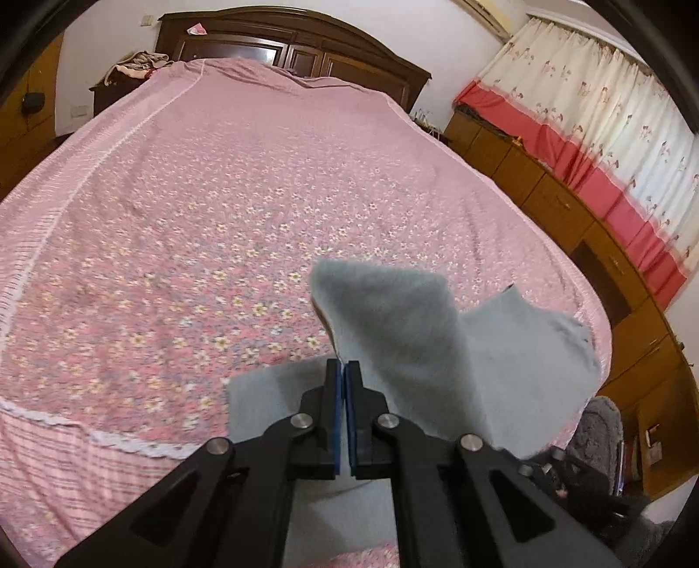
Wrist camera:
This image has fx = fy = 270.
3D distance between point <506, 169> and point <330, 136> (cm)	196
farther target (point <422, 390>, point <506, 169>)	point <506, 169>
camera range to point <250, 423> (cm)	15
